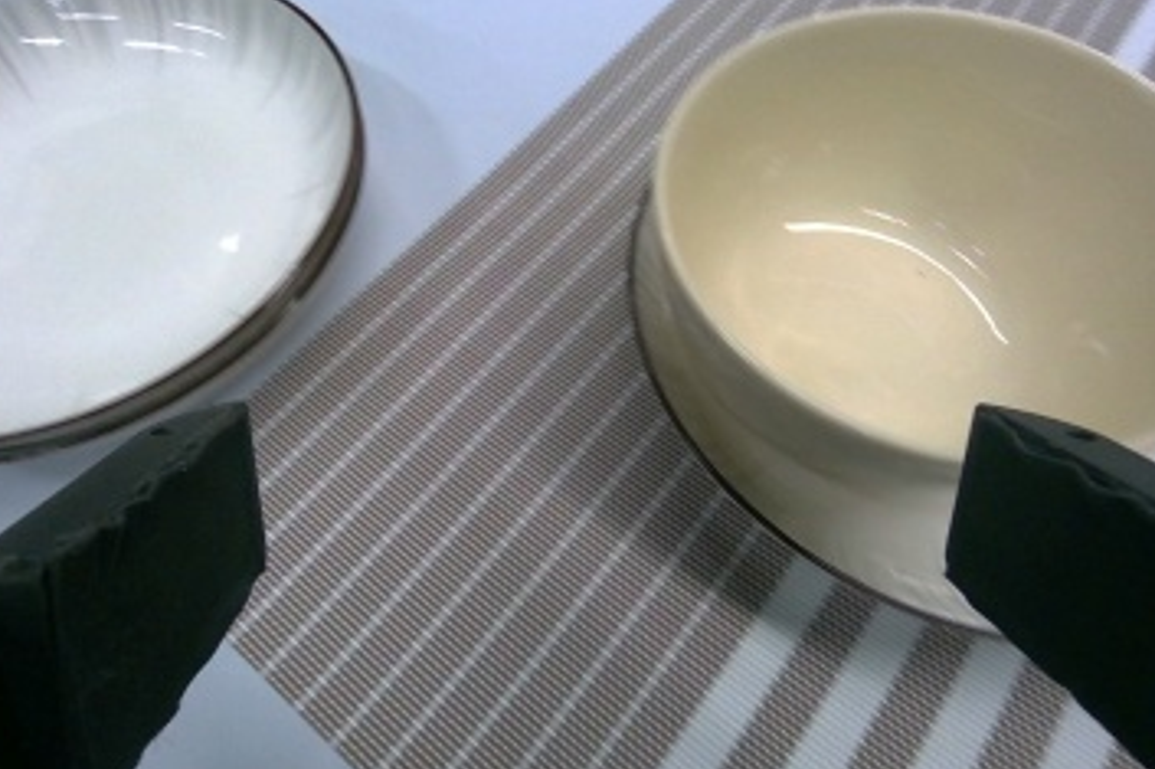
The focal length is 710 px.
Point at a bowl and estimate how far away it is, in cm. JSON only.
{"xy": [927, 240], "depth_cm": 20.7}
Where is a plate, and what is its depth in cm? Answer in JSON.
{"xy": [76, 204], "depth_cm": 23.6}
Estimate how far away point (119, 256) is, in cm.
22.7
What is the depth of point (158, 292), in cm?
21.9
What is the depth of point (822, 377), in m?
0.205
